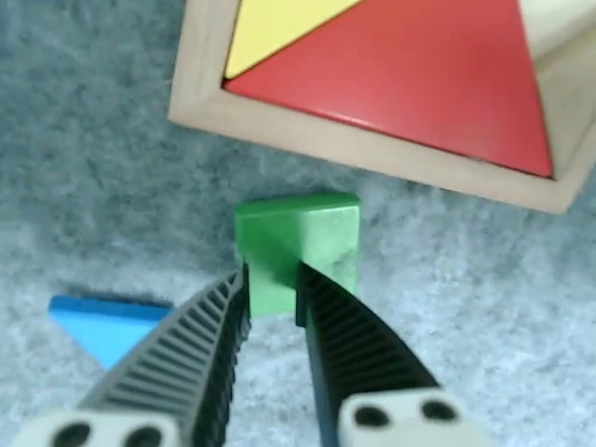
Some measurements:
- Distance of the tray at (307, 140) from the lens?
(a) 58mm (b) 34mm (c) 98mm
- (c)
- What's the distance to the yellow triangle at (280, 22) from the camera position?
(a) 85mm (b) 120mm (c) 61mm (d) 43mm
- (a)
- Let me know the depth of the red triangle at (400, 84).
(a) 328mm (b) 98mm (c) 179mm (d) 600mm
- (b)
- Give the depth of the spot at (494, 103) relative to the camera.
(a) 106mm (b) 54mm
- (a)
- What distance is there between the tray at (307, 140) and the red triangle at (400, 84)?
(a) 25mm (b) 14mm
- (a)
- Checking: how far is the spot at (177, 366) from my camera right now?
(a) 85mm (b) 125mm
- (a)
- I need the actual distance from the spot at (66, 39) to the yellow triangle at (280, 22), not the on-screen one.
(a) 44mm (b) 30mm
- (a)
